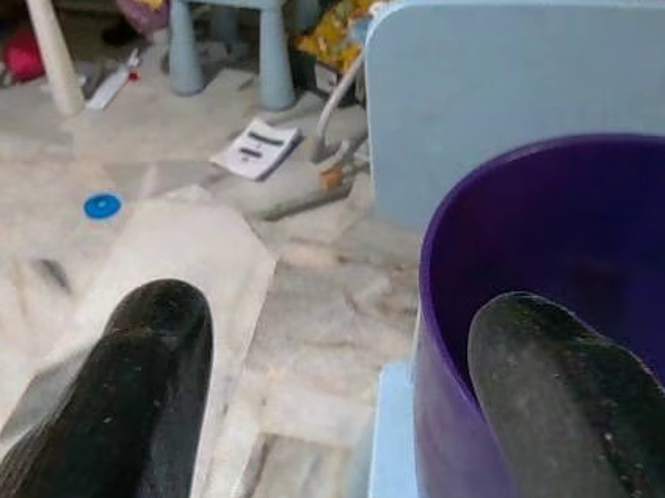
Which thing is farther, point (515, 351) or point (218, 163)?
point (218, 163)

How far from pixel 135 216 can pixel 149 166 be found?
16.4 centimetres

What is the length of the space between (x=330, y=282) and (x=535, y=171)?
0.75 meters

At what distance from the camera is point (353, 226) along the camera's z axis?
1.23m

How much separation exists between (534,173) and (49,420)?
36.4 centimetres

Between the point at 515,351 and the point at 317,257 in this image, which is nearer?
the point at 515,351

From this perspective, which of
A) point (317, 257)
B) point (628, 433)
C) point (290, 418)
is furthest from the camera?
point (317, 257)

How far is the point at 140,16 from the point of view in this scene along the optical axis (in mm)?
1423

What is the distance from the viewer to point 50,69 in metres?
1.43

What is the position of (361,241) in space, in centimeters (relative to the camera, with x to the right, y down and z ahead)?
(5.1, -1.3, 119.5)

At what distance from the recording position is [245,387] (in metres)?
0.96

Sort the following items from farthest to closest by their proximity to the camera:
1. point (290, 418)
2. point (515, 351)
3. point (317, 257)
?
point (317, 257), point (290, 418), point (515, 351)

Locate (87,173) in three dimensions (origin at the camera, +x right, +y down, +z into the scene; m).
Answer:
(-0.526, -0.162, 1.336)

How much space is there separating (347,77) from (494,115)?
2.442ft

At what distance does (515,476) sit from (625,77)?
0.43 meters

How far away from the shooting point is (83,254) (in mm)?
1154

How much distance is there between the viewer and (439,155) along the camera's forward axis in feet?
1.62

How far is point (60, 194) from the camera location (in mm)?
1282

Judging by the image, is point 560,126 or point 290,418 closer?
point 560,126

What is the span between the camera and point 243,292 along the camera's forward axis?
1.09 meters

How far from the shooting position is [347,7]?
1.55 meters

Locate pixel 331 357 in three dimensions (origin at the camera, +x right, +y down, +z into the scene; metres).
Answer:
(-0.003, 0.172, 1.002)

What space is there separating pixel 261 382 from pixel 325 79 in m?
0.81
